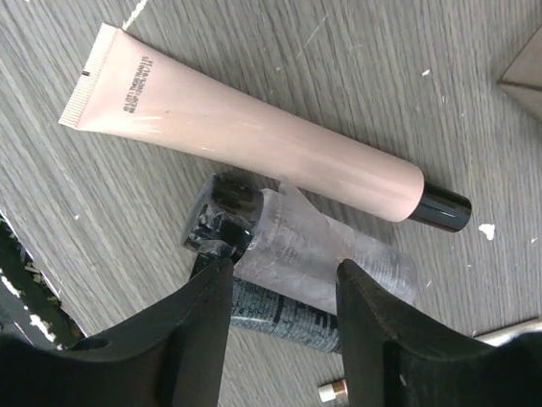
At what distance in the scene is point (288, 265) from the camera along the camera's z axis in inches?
5.73

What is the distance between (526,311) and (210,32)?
0.208 m

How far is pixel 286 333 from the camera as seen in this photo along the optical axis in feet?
0.524

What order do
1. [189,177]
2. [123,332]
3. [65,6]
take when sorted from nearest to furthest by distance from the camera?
[123,332]
[65,6]
[189,177]

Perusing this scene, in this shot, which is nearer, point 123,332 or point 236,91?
point 123,332

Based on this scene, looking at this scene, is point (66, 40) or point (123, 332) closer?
point (123, 332)

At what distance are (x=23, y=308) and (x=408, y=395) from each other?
174mm

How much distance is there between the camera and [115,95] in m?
0.138

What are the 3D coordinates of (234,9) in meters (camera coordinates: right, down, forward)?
(-0.012, -0.066, 0.144)

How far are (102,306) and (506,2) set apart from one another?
0.670 ft

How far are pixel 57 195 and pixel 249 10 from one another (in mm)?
99

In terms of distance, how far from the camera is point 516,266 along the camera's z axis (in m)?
0.201

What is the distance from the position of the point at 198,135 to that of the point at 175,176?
25 millimetres

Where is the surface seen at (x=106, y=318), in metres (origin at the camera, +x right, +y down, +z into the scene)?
(-0.072, 0.051, 0.184)

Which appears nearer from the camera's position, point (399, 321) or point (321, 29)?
point (399, 321)

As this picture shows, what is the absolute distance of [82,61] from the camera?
0.145 metres

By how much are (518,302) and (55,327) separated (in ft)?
0.746

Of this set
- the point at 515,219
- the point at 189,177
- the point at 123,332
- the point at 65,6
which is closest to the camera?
the point at 123,332

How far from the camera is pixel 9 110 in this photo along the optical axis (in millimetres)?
148

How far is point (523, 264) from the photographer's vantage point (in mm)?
202

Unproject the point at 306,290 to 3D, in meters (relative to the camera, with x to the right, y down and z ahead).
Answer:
(0.013, 0.032, 0.152)

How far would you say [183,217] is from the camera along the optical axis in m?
0.170

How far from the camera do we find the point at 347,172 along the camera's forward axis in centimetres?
15.2
